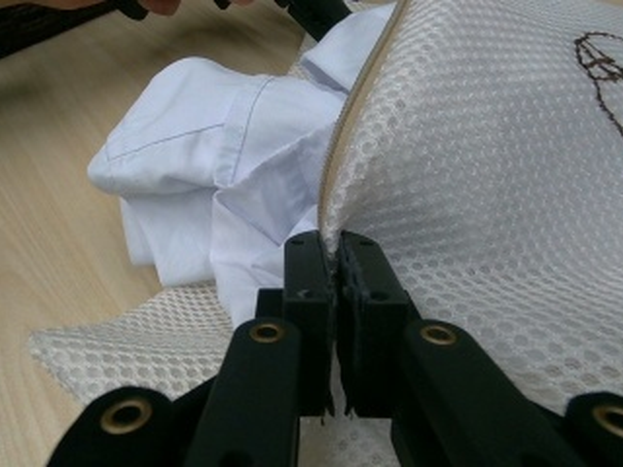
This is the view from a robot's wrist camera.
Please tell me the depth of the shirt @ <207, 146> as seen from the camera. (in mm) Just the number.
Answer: 147
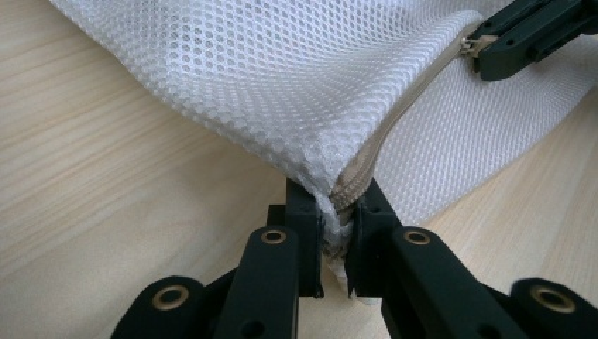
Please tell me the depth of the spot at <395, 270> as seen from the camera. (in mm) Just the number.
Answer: 65
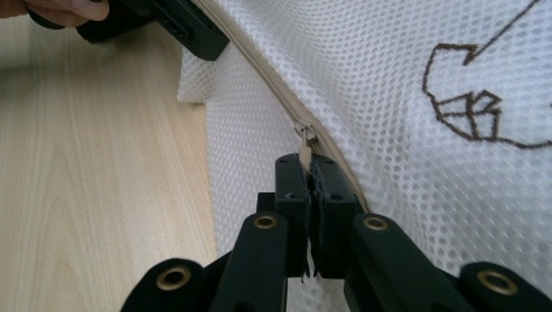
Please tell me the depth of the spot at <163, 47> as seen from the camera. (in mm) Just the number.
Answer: 243
